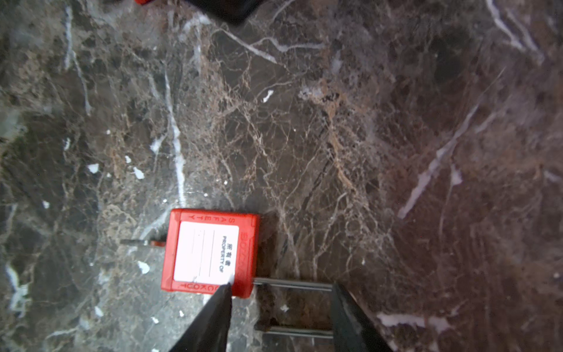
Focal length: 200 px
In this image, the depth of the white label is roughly 10 cm.
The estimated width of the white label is 3 cm.
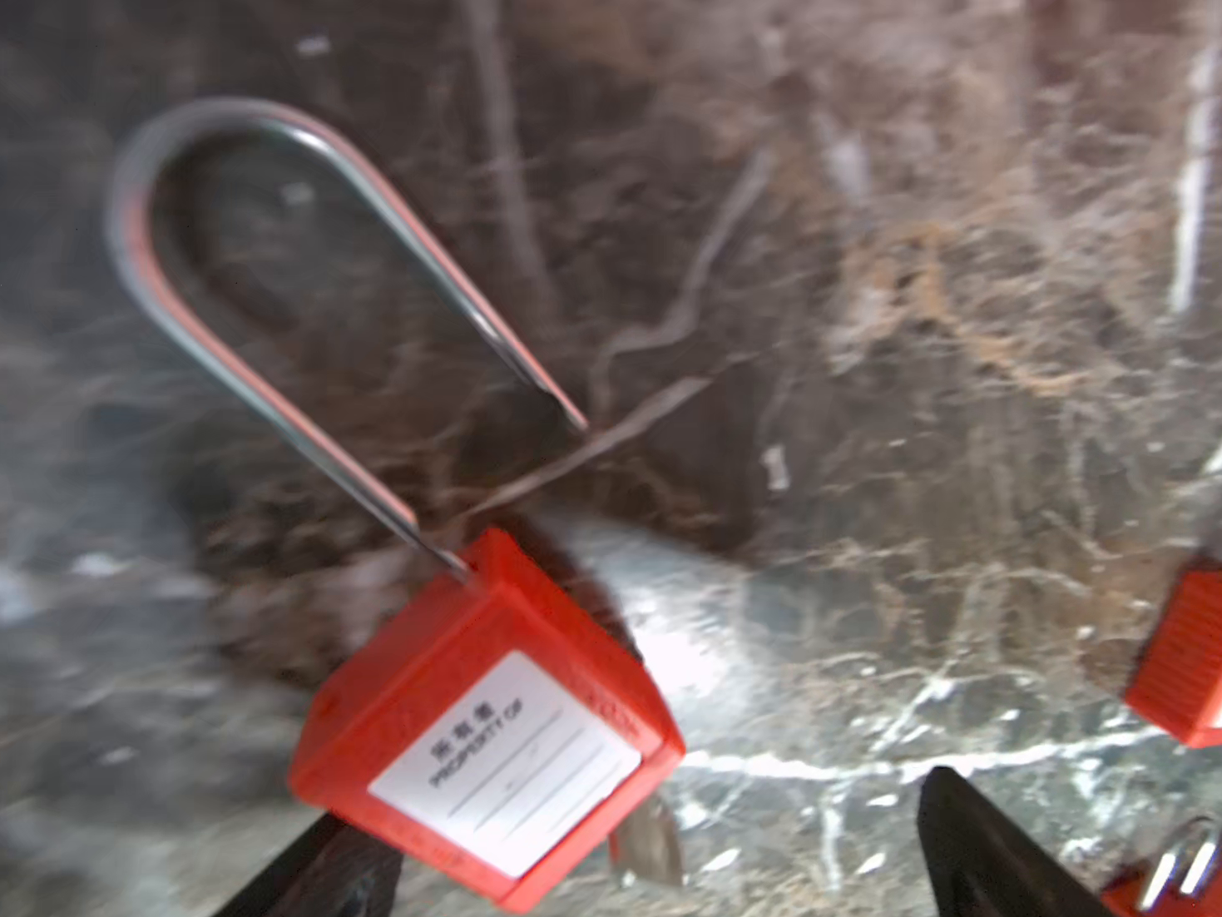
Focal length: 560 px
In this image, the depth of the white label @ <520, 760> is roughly 8 cm.
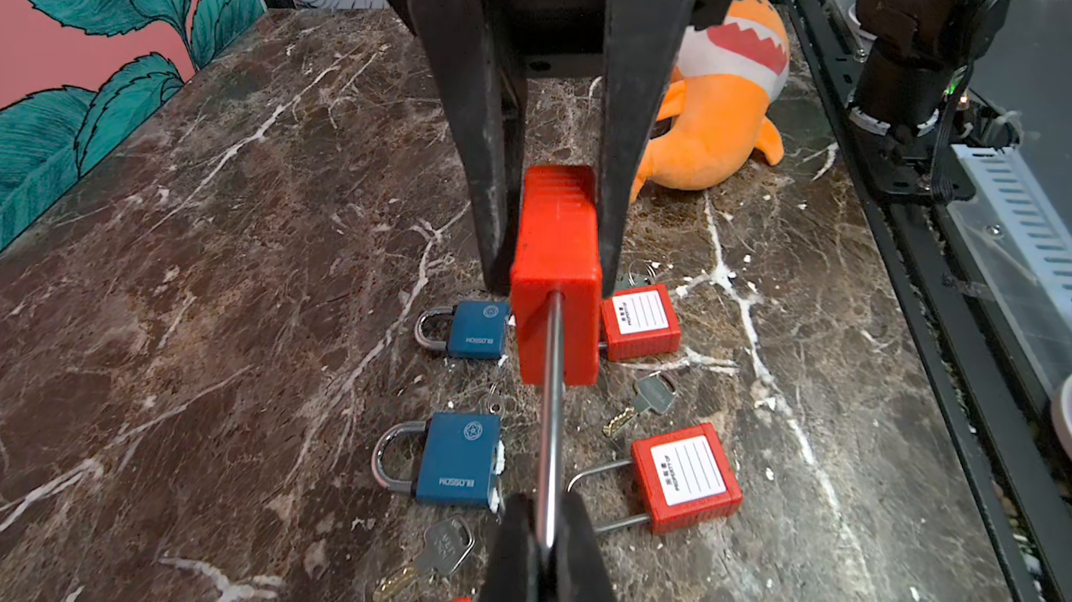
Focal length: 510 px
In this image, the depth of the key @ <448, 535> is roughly 26 cm.
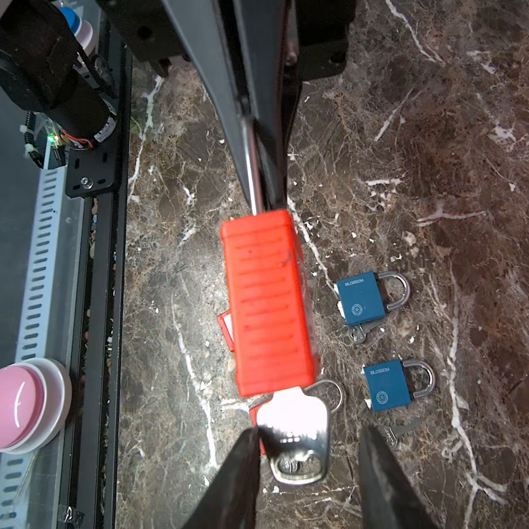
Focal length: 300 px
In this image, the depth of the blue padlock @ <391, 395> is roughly 27 cm.
